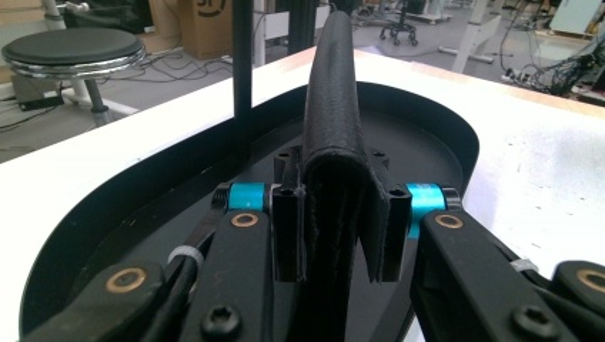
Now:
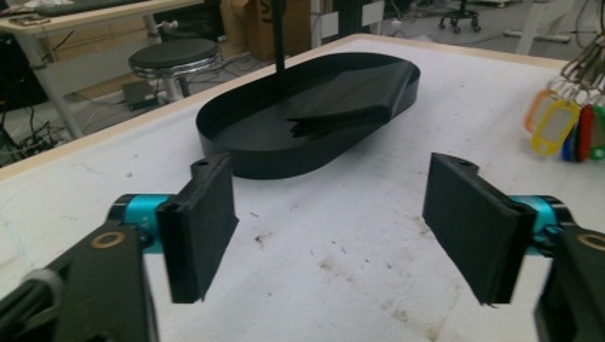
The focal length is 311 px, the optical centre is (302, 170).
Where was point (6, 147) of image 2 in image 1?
out of view
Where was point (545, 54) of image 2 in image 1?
[475, 73]
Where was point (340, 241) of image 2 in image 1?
out of view
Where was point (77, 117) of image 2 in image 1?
out of view
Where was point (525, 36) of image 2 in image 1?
[461, 55]
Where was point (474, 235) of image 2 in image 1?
on the gripper
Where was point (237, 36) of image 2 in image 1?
[168, 28]
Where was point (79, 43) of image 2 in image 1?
out of view
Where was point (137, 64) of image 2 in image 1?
[17, 58]
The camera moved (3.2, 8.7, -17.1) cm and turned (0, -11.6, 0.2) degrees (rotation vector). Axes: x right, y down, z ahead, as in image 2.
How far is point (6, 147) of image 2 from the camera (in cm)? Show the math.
Same point in image 1: out of view, so can't triangulate
Depth ≈ 122.2 cm
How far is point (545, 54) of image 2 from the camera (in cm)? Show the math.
Same point in image 1: (475, 73)
Lens distortion: small
Corrected for the turn = (475, 73) rotated by (0, 11.6, -0.2) degrees = (569, 57)
Parallax in x = 569 - 545 = 24 px
Pixels from centre = 569 - 302 = 267 px
Depth = (focal length × move right - pixels from centre × move ahead) / parallax = (311 × 3.2 - 267 × (-17.1)) / 24 = (995.2 - (-4565.7)) / 24 = 5560.9 / 24 = 231.7 cm
